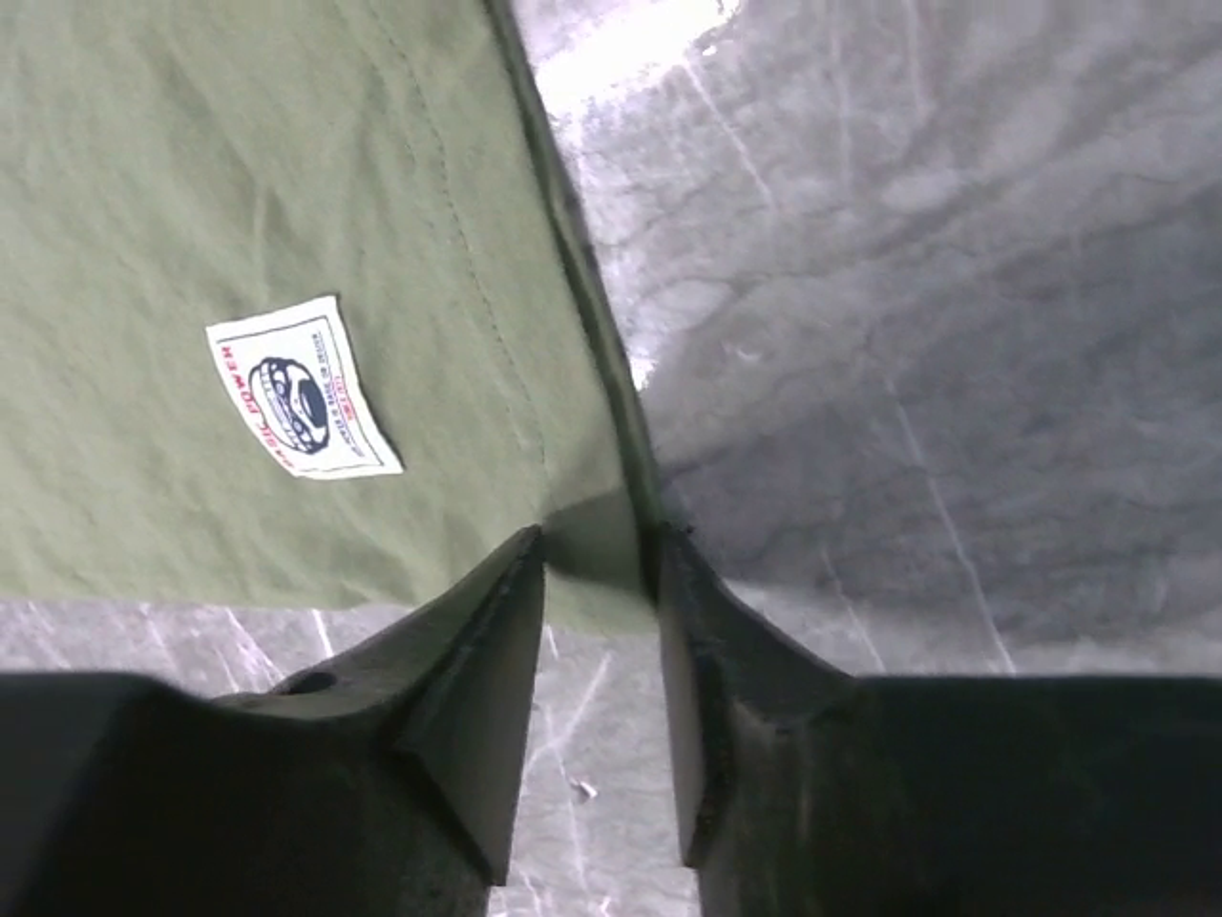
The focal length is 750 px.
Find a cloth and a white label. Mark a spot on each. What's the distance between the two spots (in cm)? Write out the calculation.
Cloth: pixel (218, 161), depth: about 14.6 cm
White label: pixel (287, 363), depth: about 16.2 cm
Gap in the image plane: about 3.8 cm
Depth gap = 16.2 - 14.6 = 1.6 cm
Total distance = sqrt(gap in the image plane^2 + depth gap^2) = sqrt(3.8^2 + 1.6^2) = 4.1 cm
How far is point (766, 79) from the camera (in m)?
0.103
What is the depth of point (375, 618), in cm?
20.1
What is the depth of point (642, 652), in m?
0.169
